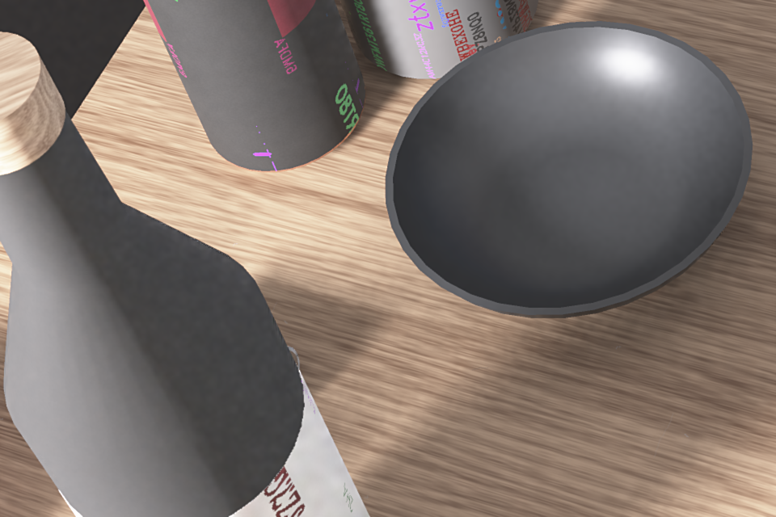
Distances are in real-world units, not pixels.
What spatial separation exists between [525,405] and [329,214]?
4.82 inches

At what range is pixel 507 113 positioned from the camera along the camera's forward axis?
0.879 metres

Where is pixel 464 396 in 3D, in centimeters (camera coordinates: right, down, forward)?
(2.7, 4.9, 82.2)

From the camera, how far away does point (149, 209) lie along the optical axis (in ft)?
2.981

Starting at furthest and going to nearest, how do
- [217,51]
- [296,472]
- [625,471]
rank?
[217,51] → [625,471] → [296,472]

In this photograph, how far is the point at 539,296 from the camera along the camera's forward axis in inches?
32.66

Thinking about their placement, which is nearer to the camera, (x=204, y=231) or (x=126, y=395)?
(x=126, y=395)

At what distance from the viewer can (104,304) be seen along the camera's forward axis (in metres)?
0.583

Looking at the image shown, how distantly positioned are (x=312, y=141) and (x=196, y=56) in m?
0.065

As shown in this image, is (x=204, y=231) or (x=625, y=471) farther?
(x=204, y=231)

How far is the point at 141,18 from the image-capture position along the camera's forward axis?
97.3 centimetres

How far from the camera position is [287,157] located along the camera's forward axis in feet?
2.927

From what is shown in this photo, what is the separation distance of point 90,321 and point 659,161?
0.330 metres

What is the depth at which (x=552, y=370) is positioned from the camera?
0.819 meters

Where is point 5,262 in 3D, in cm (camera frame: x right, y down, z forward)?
(-15.1, 0.1, 91.0)

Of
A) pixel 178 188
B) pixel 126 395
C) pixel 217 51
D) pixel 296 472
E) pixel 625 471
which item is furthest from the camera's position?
pixel 178 188

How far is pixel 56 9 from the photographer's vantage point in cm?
120.8

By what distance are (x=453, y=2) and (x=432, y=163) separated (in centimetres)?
6.2

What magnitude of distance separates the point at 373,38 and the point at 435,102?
1.89 inches

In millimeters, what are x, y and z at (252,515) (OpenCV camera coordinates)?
(-37, 71, 639)

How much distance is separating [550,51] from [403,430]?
6.33 inches

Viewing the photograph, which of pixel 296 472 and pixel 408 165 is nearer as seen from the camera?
pixel 296 472

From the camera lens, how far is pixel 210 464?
0.615 meters
